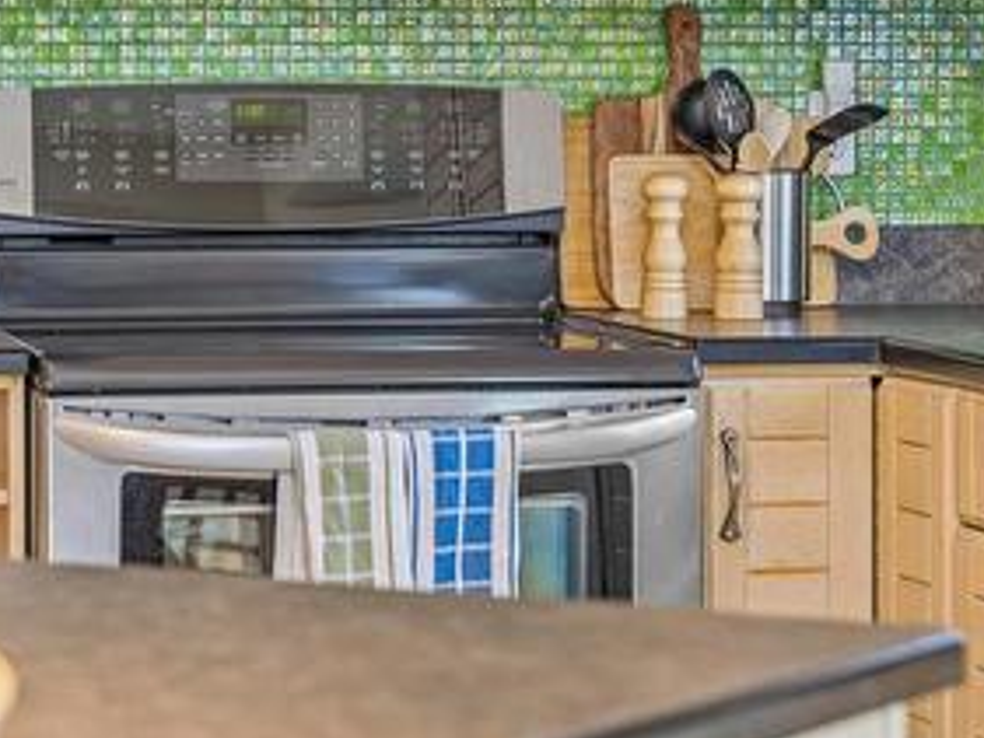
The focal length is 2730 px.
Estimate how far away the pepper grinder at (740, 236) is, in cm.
408.2
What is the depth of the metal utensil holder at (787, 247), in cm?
417.2
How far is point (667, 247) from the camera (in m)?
4.105
